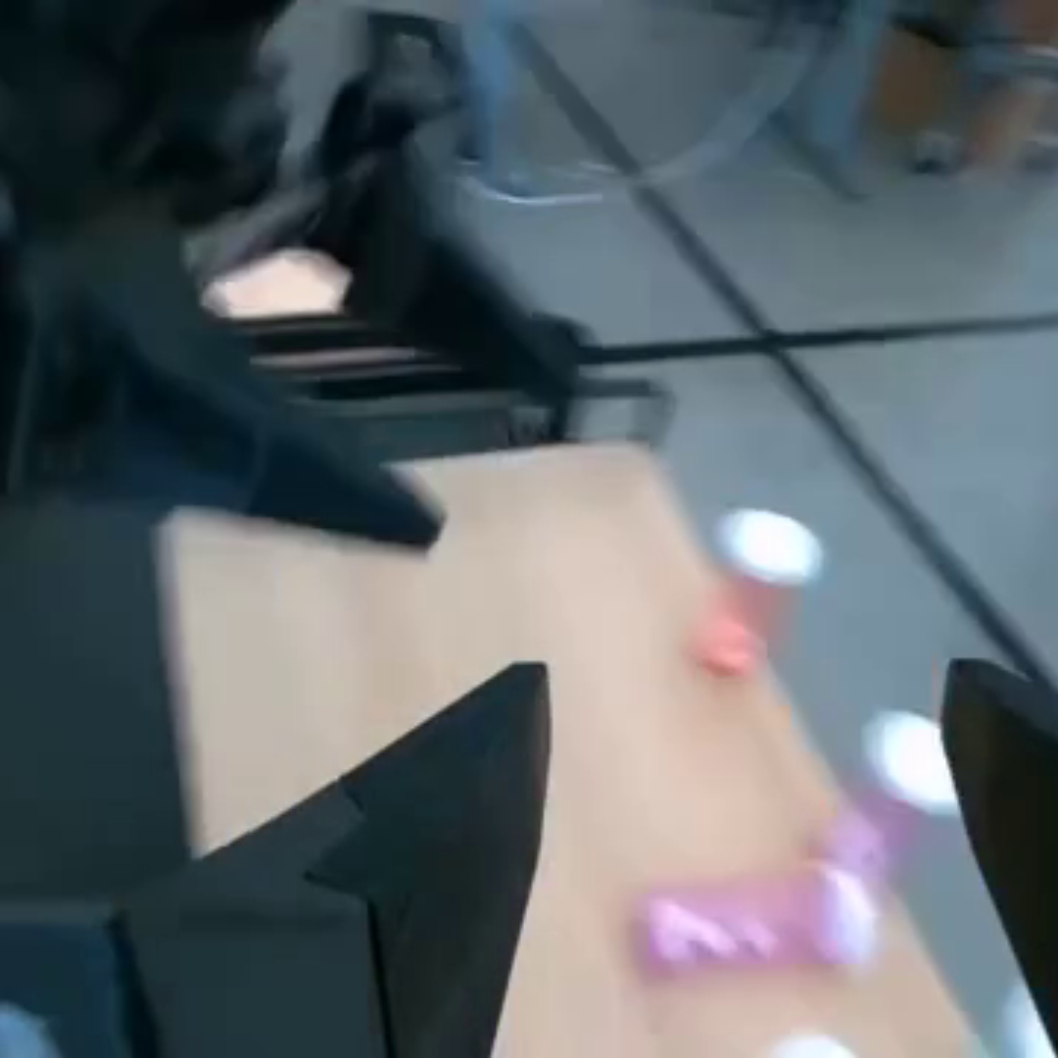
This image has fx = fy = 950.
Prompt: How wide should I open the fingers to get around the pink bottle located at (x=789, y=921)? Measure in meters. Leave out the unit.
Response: 0.025

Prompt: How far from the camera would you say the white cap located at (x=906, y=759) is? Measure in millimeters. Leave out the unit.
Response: 267

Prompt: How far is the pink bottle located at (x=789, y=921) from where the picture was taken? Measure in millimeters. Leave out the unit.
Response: 290

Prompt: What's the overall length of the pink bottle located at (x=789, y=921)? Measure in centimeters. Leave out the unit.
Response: 7.8

